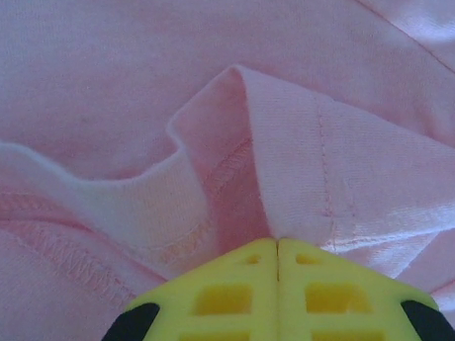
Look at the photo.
**How far away along the pointing direction is the pink cloth located at (216, 63) from the gripper fingertips? Answer in cm. Leave out the unit.**
3.0

**In the left-right direction, how far is the pink cloth located at (216, 63) from the fingers? Answer in cm. Leave out the unit. Count right as positive.**
-1.6

